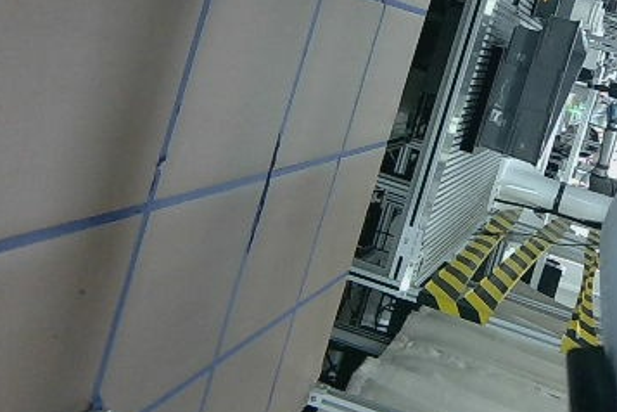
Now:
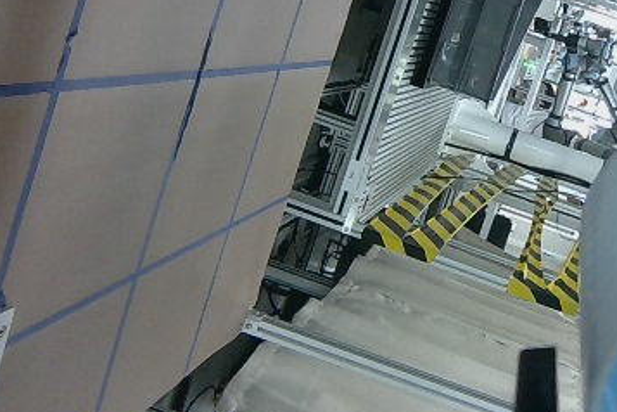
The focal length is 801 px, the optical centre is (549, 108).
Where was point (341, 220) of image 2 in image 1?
[397, 285]
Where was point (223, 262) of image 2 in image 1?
[290, 341]
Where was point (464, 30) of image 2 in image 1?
[510, 94]
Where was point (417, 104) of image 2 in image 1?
[467, 167]
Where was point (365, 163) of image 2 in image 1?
[419, 228]
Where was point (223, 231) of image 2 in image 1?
[290, 312]
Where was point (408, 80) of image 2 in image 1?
[458, 146]
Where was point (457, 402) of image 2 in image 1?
out of view
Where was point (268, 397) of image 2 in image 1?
out of view
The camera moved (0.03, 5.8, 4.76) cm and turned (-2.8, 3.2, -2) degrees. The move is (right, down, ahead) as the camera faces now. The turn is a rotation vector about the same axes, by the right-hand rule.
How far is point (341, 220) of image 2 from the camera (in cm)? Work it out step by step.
Match in image 1: (397, 285)
Lens distortion: small
Without the rotation = (397, 285) rotated by (2.8, -3.2, 2) degrees = (346, 240)
Parallax in y = 240 - 220 = 20 px
Pixels from centre = 240 - 108 = 132 px
Depth = (focal length * move down - pixels from centre * move ahead) / parallax = (801 * 5.8 - 132 * 4.76) / 20 = (4645.8 - 628.32) / 20 = 4017.48 / 20 = 200.9 cm
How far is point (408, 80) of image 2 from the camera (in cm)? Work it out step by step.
Match in image 1: (458, 146)
Lens distortion: small
Without the rotation = (458, 146) rotated by (2.8, -3.2, 2) degrees = (412, 103)
Parallax in y = 103 - 80 = 23 px
Pixels from centre = 103 - 108 = -5 px
Depth = (focal length * move down - pixels from centre * move ahead) / parallax = (801 * 5.8 - (-5) * 4.76) / 23 = (4645.8 - (-23.8)) / 23 = 4669.6 / 23 = 203.0 cm
